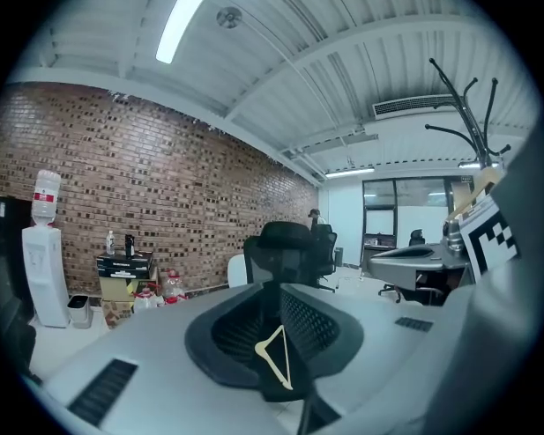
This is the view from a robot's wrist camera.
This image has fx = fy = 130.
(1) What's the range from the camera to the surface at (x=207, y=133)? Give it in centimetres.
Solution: 196.7 centimetres, roughly.
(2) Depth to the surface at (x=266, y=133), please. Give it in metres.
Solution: Looks like 2.949 metres.
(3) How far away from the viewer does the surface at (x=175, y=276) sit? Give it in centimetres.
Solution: Its depth is about 134.3 centimetres.
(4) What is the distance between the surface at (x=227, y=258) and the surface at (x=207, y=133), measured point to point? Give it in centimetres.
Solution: Best guess: 224.3 centimetres.
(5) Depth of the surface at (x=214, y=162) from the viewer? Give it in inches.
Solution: I'd say 82.7 inches.
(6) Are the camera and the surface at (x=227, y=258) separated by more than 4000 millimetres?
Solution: No.
